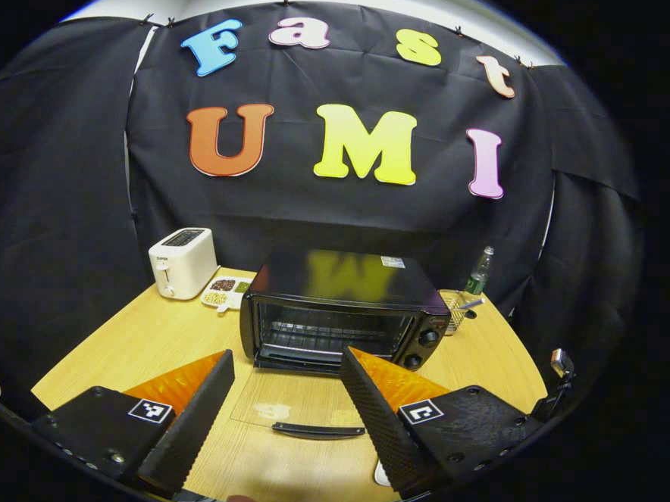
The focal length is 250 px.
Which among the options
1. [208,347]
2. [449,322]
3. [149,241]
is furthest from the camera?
[149,241]

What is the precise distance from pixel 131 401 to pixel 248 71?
3.100ft

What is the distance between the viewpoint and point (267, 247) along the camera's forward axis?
2.577 ft

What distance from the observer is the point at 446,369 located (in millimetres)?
405

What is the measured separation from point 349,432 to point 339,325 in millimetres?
241

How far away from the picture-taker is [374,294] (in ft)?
1.169

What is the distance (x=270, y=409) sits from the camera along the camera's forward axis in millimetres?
296

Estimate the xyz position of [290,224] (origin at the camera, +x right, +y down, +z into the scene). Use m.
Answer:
(-0.141, -0.098, 0.766)

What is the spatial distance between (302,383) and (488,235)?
2.732 ft

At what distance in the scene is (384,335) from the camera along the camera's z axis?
44.2 centimetres

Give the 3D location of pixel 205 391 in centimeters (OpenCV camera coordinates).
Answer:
(-5.7, 7.5, 8.3)

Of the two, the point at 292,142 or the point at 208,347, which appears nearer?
the point at 208,347

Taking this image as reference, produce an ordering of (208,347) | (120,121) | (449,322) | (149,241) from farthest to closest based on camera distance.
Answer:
(149,241) → (120,121) → (208,347) → (449,322)

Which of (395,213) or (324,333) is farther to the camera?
(395,213)

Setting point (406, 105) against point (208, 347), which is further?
point (406, 105)

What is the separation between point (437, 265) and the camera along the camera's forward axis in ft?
2.713

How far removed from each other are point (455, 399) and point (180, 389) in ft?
0.396

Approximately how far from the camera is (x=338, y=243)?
79.2 cm

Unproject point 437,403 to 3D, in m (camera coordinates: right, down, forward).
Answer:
(0.044, 0.067, 0.072)

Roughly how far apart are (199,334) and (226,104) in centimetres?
78.9

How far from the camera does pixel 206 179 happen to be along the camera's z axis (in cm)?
69.1

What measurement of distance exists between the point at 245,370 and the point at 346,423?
20.8cm

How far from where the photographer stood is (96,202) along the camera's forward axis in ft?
1.577
